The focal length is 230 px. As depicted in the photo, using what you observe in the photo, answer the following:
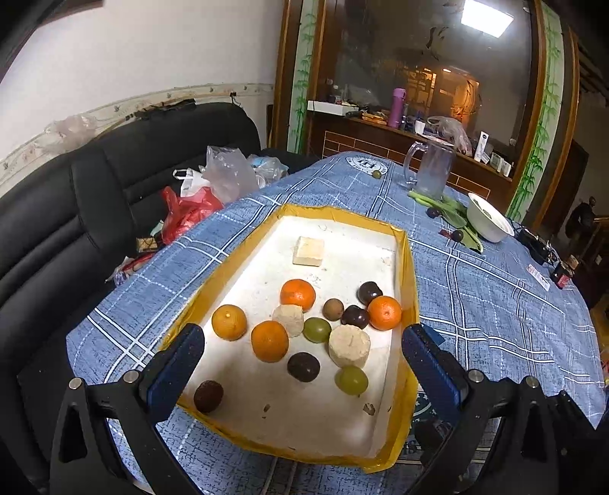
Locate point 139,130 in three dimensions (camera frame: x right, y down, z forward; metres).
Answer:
(-0.662, -0.509, 0.669)

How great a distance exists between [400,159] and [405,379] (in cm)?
116.3

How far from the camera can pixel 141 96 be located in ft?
2.272

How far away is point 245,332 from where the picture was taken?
209 mm

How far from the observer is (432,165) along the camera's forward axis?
45.6cm

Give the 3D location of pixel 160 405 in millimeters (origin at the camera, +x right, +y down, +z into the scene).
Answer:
(-49, 51, 57)

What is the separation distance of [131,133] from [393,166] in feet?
3.218

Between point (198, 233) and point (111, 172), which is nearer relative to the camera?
point (198, 233)

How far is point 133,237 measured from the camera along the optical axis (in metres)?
0.666

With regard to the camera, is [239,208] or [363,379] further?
[239,208]

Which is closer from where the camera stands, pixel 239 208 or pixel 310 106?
pixel 239 208

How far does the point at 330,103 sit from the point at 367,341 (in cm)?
123.9

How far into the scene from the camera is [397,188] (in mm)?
537

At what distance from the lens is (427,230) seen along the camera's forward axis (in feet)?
1.207

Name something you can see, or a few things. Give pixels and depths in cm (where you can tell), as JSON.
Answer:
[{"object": "black sofa", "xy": [57, 228]}, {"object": "small green fruit", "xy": [377, 174], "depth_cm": 56.7}, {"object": "brown fruit", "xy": [333, 308], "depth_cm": 22.6}, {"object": "white bowl", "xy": [489, 217]}, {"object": "glass jug", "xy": [434, 171]}, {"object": "yellow-rimmed white tray", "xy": [409, 266], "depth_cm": 25.2}]

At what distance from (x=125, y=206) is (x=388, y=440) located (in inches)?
36.82

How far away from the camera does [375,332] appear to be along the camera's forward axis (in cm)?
22.5

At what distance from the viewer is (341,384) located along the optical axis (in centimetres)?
16.9
